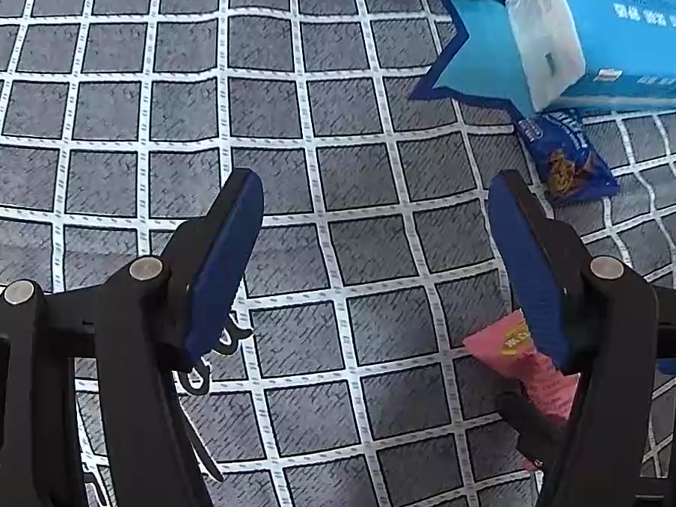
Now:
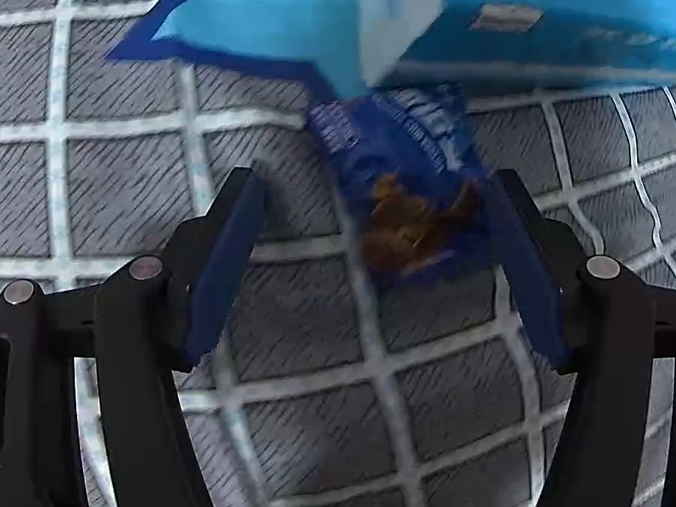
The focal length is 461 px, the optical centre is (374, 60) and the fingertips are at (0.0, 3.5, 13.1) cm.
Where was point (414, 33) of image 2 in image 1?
[567, 84]
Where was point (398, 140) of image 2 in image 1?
[560, 134]
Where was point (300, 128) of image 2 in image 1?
[510, 132]
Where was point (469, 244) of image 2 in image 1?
[592, 185]
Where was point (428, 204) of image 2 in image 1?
[574, 165]
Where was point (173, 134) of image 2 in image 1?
[454, 134]
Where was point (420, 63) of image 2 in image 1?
[565, 97]
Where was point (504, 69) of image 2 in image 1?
[602, 99]
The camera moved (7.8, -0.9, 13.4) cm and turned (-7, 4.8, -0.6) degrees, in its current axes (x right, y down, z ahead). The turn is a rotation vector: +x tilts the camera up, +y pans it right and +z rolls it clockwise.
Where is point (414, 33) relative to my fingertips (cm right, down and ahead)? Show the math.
Match in image 1: (567, 84)
Lens distortion: too large to triangulate
Depth by eye: about 11.6 cm
Right of the camera = (x - centre x) * depth / focal length = (414 - 374) * 11.6 / 461 = 1.0 cm
Down from the camera = (y - centre y) * depth / focal length = (33 - 60) * 11.6 / 461 = -0.7 cm
Offset = (right, down, depth) - fingertips = (1.0, -0.7, 11.6) - (0.0, 3.5, 13.1) = (1.0, -4.2, -1.5) cm
Would closing now pinch that exact spot? no
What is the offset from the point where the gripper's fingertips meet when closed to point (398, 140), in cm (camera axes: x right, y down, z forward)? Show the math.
Match in image 1: (560, 134)
Lens distortion: too large to triangulate
Depth by eye: about 12.4 cm
Right of the camera = (x - centre x) * depth / focal length = (398 - 374) * 12.4 / 461 = 0.6 cm
Down from the camera = (y - centre y) * depth / focal length = (140 - 60) * 12.4 / 461 = 2.2 cm
Offset = (right, down, depth) - fingertips = (0.6, 2.2, 12.4) - (0.0, 3.5, 13.1) = (0.6, -1.3, -0.7) cm
Would closing now pinch that exact spot? maybe
